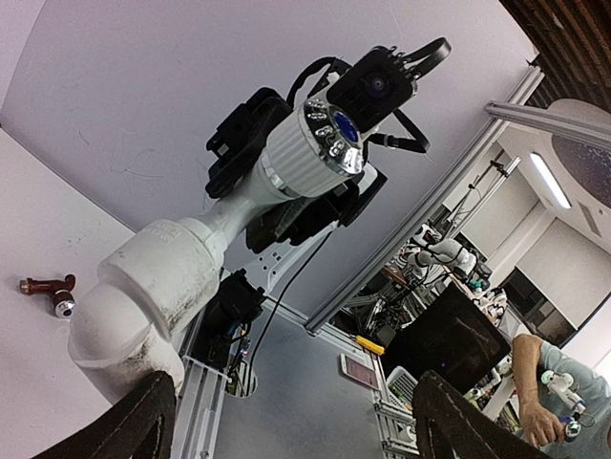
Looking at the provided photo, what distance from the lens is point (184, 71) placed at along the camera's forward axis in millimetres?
594

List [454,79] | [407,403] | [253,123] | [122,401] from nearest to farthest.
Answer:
1. [122,401]
2. [253,123]
3. [454,79]
4. [407,403]

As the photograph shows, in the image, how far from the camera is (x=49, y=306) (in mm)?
411

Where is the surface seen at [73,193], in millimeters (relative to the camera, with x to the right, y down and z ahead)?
(-527, -71, 638)

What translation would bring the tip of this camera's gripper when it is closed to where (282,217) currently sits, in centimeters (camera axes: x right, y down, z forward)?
(-0.7, -5.5, 5.5)

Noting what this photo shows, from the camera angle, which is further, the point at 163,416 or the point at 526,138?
the point at 526,138

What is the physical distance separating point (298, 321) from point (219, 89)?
60.2 cm

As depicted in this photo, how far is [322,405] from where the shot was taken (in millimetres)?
644

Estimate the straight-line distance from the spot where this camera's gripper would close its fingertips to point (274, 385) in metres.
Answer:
0.59

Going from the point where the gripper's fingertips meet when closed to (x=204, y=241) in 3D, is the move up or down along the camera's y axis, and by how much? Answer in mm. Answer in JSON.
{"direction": "up", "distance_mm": 46}

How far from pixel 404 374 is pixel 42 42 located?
1745 millimetres

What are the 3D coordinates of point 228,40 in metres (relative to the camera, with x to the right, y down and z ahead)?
(-0.138, -0.366, 0.572)

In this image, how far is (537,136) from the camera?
2.71 metres

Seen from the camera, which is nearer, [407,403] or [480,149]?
[480,149]

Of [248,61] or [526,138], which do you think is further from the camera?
[526,138]

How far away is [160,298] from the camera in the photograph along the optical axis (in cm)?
9.2

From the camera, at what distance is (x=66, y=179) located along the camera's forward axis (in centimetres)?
67.0

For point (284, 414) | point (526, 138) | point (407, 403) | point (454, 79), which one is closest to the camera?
point (284, 414)

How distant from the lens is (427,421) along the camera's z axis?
8.0 cm

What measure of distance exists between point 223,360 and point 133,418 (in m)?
0.55

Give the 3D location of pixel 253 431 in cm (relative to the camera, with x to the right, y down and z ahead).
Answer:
(-7.7, 36.3, 48.6)

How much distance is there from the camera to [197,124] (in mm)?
639

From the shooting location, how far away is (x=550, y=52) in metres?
1.66

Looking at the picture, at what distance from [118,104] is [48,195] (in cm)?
25.7

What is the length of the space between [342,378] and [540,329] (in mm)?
4613

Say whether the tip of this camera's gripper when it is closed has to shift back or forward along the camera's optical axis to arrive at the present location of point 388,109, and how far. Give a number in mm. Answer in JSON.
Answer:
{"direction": "forward", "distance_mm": 76}

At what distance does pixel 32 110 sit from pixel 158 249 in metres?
0.85
